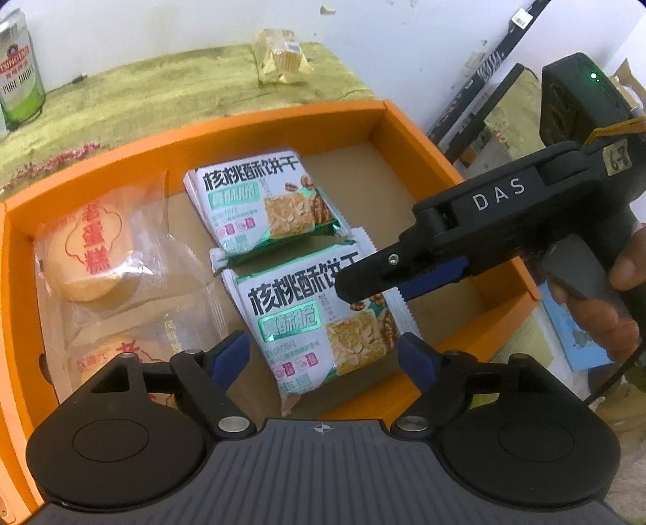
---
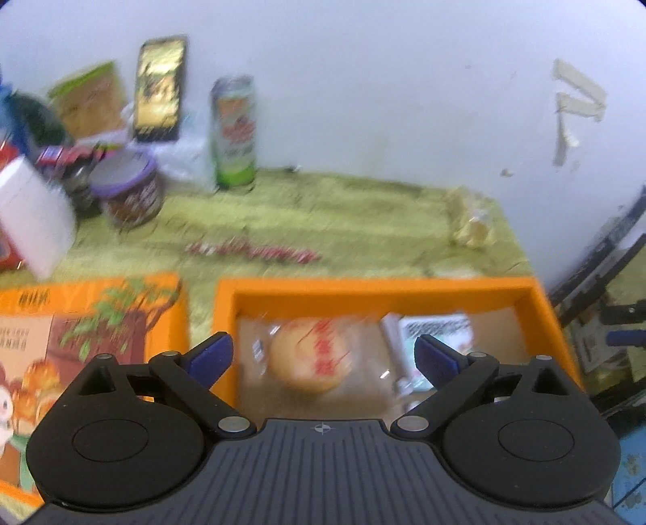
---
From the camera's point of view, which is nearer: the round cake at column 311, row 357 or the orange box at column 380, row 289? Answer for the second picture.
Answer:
round cake
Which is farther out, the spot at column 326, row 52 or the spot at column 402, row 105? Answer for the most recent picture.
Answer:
spot at column 402, row 105
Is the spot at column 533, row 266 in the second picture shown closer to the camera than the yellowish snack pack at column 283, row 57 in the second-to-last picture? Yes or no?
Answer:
no
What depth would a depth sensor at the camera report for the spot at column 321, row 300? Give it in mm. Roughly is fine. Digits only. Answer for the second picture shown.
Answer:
287
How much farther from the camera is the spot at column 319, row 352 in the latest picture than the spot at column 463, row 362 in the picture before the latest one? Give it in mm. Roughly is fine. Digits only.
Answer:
160
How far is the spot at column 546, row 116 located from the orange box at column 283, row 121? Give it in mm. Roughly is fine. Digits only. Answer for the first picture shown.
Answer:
196
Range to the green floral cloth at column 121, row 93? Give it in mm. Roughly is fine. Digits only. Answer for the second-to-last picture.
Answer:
271
